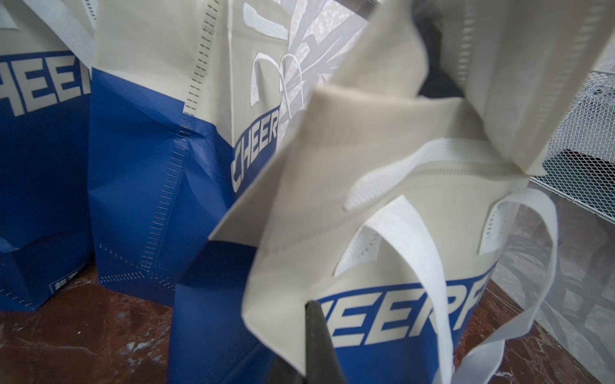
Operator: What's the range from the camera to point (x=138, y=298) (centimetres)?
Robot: 21.7 centimeters
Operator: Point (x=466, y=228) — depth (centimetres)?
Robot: 10.2 centimeters
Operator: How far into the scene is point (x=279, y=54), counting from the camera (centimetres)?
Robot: 21.2 centimeters
